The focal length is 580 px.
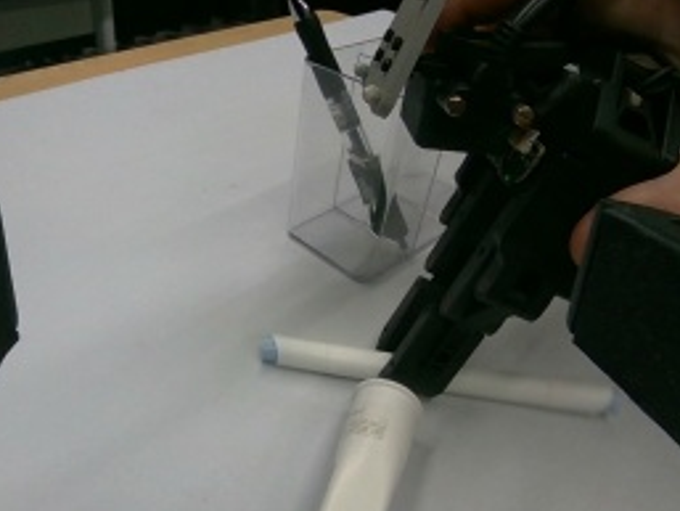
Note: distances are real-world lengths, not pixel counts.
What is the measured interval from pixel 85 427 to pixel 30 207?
165mm

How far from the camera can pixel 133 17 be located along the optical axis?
237.6 cm

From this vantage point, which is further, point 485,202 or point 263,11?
point 263,11

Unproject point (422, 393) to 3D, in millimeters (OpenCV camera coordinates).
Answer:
(32, 55, 240)

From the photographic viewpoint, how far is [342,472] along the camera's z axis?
192mm

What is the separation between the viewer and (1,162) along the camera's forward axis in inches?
13.82

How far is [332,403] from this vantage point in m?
0.241

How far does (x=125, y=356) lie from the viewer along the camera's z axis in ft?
0.794

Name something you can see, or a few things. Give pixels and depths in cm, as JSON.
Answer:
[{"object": "pen", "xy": [326, 358], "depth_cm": 24.8}, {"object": "tube", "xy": [366, 469], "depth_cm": 19.4}]

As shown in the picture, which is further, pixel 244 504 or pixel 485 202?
pixel 485 202

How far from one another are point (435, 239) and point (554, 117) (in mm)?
165

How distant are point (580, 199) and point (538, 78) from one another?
0.039 meters

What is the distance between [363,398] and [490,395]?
6.5 centimetres

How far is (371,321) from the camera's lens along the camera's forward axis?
0.934 feet

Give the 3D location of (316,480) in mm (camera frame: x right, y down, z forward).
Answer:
(-9, 82, 212)

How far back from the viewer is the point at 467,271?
0.696 feet

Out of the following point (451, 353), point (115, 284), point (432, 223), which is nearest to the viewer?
point (451, 353)

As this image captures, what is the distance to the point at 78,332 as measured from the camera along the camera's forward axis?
24.8cm
